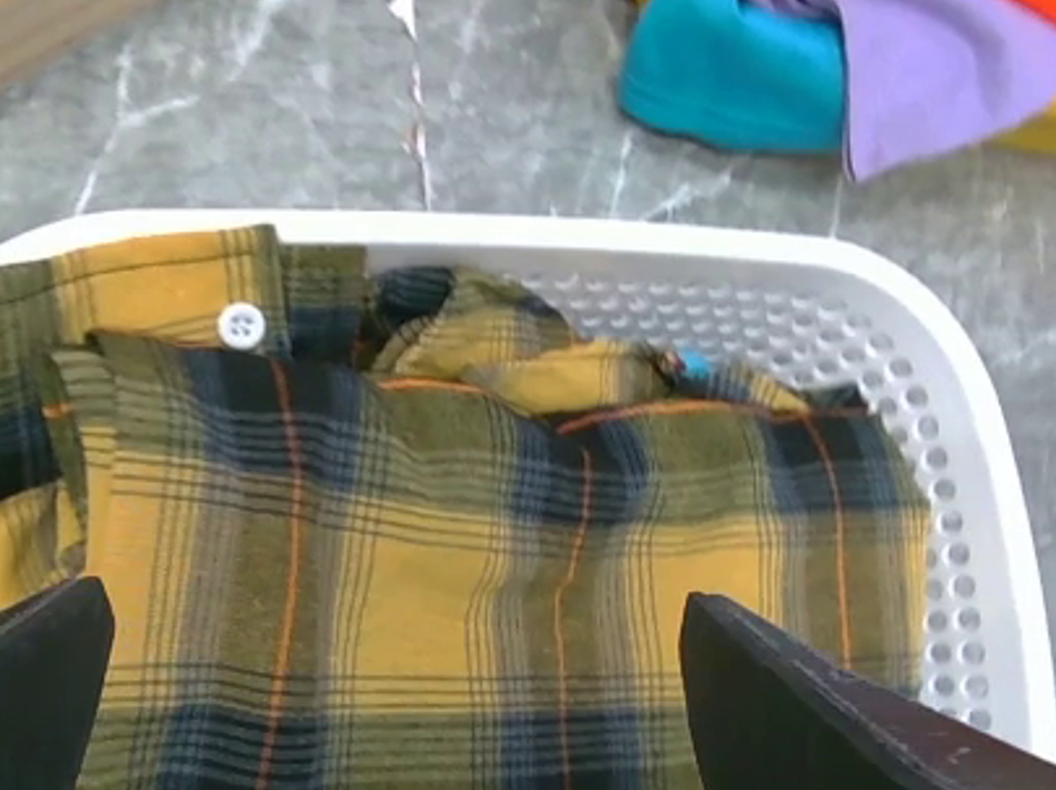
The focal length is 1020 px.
the teal cloth located at column 736, row 76 distance from lens:
0.384m
the teal cloth located at column 736, row 76 breadth:
0.057m
the teal cloth located at column 736, row 76 length estimate:
0.083m
